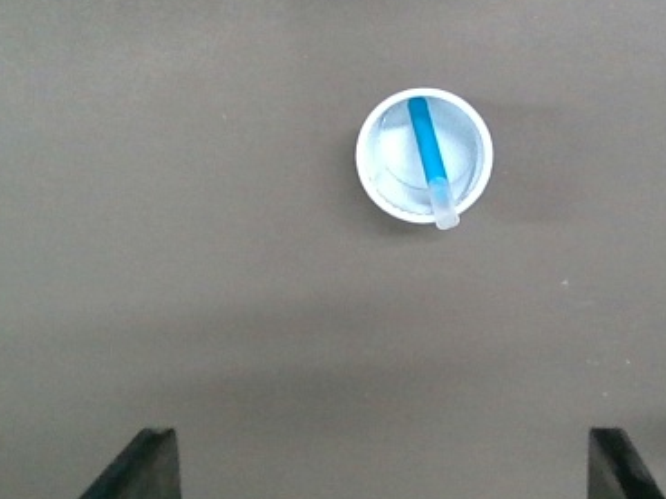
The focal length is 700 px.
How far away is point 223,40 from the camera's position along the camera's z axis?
0.570 meters

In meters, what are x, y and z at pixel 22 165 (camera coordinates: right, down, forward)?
(-0.263, -0.073, 0.628)

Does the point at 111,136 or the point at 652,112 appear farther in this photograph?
the point at 111,136

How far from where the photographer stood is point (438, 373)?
0.600 meters

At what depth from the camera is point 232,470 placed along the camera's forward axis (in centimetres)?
65.6

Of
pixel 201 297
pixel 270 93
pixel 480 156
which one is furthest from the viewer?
pixel 201 297

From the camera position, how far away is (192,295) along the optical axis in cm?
62.5

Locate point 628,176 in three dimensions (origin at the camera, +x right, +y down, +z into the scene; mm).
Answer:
(236, -58, 533)

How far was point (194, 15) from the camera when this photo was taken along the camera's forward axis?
570 mm

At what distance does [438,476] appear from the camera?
0.621m

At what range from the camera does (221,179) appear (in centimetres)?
59.7

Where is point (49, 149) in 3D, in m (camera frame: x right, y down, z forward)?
(-0.238, -0.086, 0.620)

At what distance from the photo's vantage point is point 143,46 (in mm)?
584

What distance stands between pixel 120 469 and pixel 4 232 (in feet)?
1.851

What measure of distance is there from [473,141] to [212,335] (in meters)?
0.284

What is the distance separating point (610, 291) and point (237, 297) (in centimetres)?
31.4

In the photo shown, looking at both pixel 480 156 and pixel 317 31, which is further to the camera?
pixel 317 31

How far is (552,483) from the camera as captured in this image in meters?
0.603

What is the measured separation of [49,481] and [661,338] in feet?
1.855

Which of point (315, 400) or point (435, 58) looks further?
point (315, 400)

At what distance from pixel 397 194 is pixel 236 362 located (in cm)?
22.5

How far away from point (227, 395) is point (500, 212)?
288 millimetres

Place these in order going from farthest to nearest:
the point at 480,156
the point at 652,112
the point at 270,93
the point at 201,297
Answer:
the point at 201,297 > the point at 270,93 > the point at 652,112 > the point at 480,156
